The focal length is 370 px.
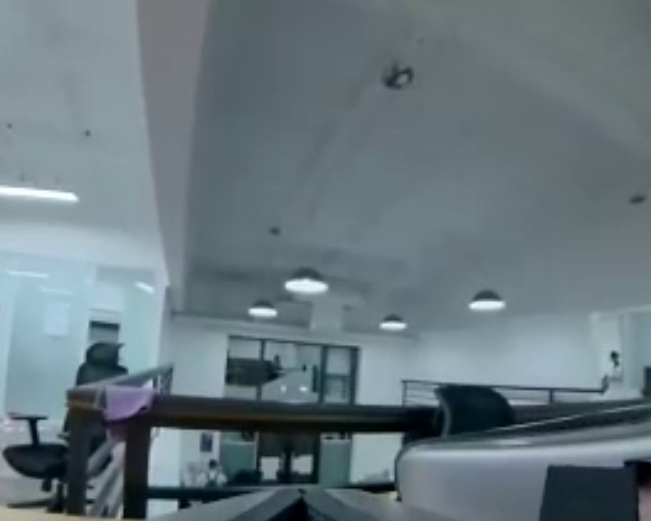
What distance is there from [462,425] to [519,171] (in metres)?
3.706

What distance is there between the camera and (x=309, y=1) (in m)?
2.390

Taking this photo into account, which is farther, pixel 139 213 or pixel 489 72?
pixel 139 213

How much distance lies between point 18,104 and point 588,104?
5.654 meters

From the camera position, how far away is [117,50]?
2.841 metres

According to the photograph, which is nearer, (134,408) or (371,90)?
(134,408)

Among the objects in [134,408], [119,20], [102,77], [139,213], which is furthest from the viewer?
[139,213]

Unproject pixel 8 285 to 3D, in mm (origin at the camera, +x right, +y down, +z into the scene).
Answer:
(-4437, 233, 4178)

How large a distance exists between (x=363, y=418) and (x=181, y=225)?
7.992 feet

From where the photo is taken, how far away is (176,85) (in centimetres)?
143.5

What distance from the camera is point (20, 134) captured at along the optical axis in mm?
3640

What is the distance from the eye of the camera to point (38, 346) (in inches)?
162.36

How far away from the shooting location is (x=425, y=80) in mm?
2980

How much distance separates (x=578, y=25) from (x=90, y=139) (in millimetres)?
4949

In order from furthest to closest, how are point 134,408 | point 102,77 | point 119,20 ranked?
point 102,77, point 119,20, point 134,408

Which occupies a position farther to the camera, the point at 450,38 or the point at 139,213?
the point at 139,213

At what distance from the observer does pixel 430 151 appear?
12.333ft

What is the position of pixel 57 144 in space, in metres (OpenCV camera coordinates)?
(-3.281, -1.543, 3.933)

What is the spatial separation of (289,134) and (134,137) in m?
1.940

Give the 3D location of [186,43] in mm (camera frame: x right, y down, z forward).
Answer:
(-491, -810, 1232)

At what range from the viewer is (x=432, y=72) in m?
2.910

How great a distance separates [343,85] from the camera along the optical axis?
307.4cm

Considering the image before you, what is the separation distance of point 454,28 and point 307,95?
4.312 feet
